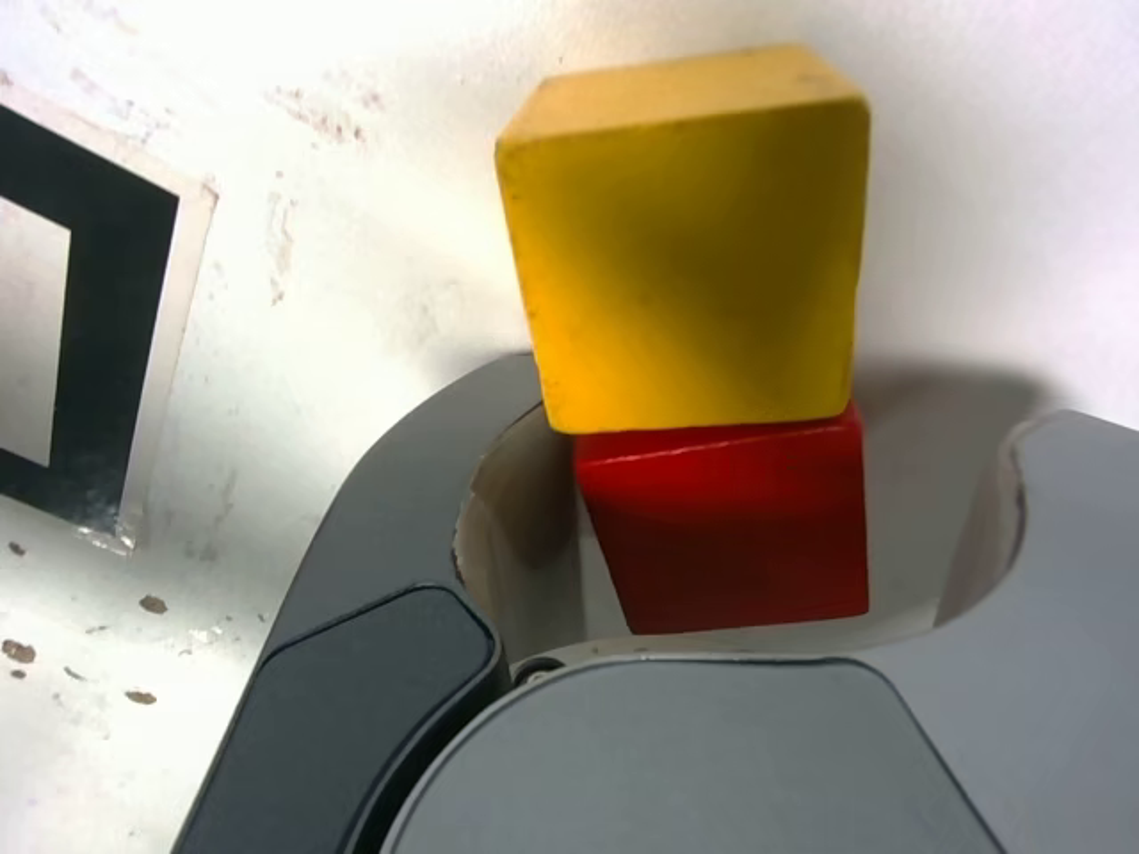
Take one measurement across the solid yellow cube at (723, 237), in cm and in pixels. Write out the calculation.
Actual span ≈ 3.9 cm
Endpoints: (515, 250), (861, 229)
Span in the image = √((861 - 515)² + (250 - 229)²) = 347 px
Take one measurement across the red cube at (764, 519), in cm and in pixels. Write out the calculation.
Actual span ≈ 3.9 cm
Endpoints: (598, 539), (863, 508)
Span in the image = √((863 - 598)² + (539 - 508)²) = 267 px
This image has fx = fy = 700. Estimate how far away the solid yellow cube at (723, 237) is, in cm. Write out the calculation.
Depth = focal length × actual span / span in the image = 700 × 3.9 / 347 = 7.9 cm
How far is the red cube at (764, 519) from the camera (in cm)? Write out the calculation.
Depth = focal length × actual span / span in the image = 700 × 3.9 / 267 = 10.2 cm
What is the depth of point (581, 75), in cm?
10.5
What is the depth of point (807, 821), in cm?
4.9
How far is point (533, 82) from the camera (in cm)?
10.9
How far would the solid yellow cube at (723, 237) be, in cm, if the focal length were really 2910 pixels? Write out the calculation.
Depth = focal length × actual span / span in the image = 2910 × 3.9 / 347 = 32.7 cm
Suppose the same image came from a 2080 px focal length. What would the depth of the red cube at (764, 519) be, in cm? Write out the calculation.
Depth = focal length × actual span / span in the image = 2080 × 3.9 / 267 = 30.4 cm
